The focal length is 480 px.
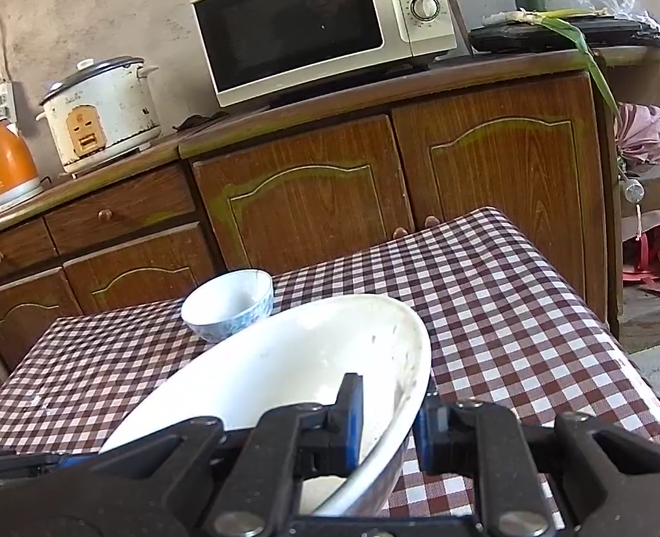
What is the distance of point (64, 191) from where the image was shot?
91.1 cm

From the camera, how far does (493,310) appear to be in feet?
1.789

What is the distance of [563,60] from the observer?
707mm

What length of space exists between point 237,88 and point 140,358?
52.1 centimetres

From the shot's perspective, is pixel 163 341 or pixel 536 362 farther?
pixel 163 341

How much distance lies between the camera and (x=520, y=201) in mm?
832

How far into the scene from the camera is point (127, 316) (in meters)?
0.865

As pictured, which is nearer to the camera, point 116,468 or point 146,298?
point 116,468

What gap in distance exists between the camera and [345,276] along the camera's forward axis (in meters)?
0.735

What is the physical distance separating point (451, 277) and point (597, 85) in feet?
1.609

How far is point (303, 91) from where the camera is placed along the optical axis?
0.912 metres

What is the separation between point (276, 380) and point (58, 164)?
152.5cm

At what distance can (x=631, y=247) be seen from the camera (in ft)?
3.286

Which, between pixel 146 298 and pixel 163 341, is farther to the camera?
pixel 146 298

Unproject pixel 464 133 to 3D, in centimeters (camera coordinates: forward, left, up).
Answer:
(79.3, -22.9, 23.3)

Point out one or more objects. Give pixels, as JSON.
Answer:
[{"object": "small bowl", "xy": [229, 302]}]

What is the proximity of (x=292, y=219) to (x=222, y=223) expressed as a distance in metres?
0.137

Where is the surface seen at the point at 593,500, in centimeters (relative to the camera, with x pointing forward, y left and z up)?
(6.3, -4.1, -3.8)
